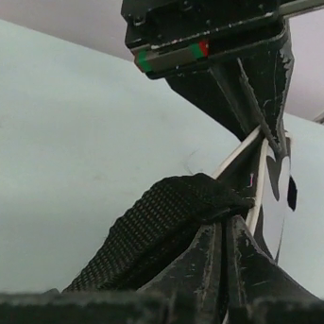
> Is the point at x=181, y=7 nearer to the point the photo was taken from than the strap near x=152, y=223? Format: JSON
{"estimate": false}
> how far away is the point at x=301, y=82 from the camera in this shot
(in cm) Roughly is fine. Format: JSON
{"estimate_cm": 65}
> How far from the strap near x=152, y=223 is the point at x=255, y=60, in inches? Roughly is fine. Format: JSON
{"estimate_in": 3}
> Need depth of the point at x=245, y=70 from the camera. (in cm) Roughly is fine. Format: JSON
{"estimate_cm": 16}
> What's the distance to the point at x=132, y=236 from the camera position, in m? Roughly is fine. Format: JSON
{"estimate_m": 0.13}
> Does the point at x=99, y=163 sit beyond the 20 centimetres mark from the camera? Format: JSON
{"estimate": true}
